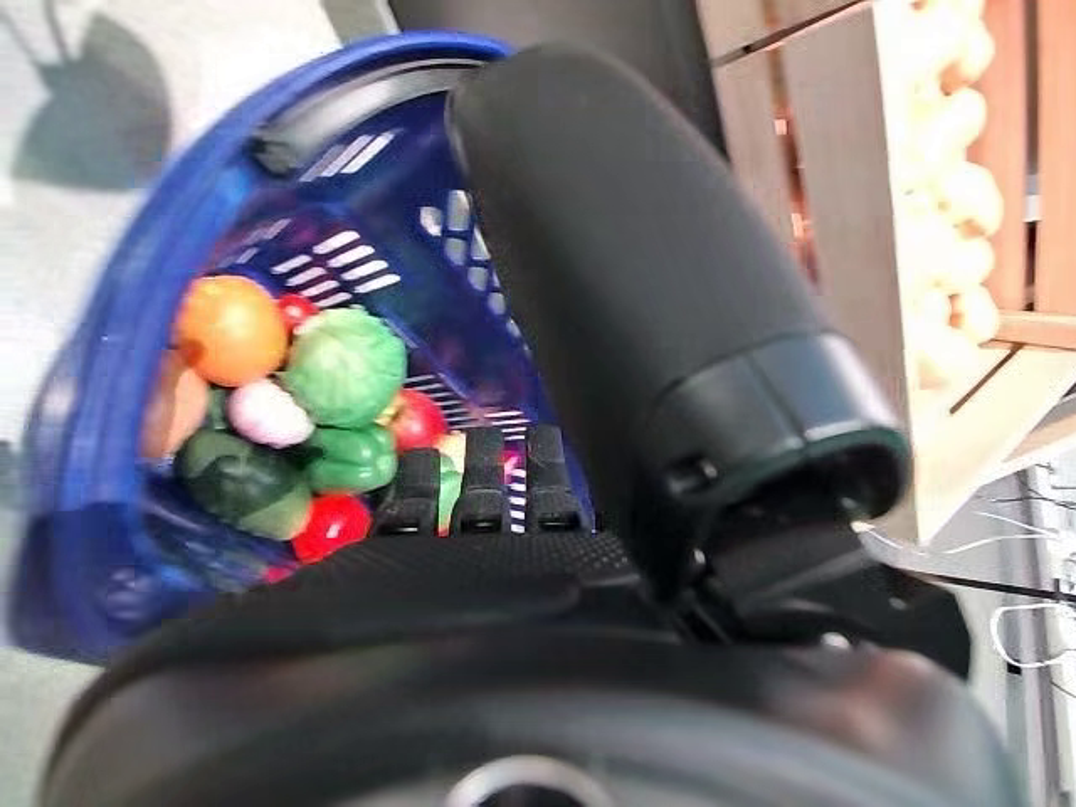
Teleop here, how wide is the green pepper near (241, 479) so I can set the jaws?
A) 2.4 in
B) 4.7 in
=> A) 2.4 in
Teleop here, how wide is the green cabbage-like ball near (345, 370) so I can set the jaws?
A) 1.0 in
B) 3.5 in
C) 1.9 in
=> B) 3.5 in
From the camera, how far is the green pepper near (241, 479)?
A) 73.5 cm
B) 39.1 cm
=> B) 39.1 cm
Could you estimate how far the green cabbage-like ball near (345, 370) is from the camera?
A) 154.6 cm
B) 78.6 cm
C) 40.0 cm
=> C) 40.0 cm
